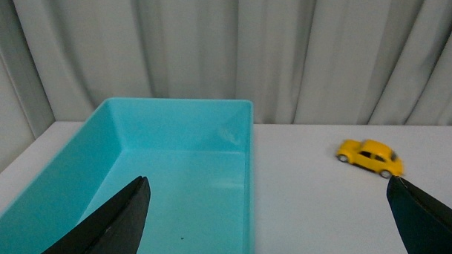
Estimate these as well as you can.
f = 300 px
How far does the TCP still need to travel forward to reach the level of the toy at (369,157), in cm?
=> Around 30.5cm to go.
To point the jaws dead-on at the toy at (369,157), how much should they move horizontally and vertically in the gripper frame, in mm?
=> You'd move 208mm to the right and 228mm down.
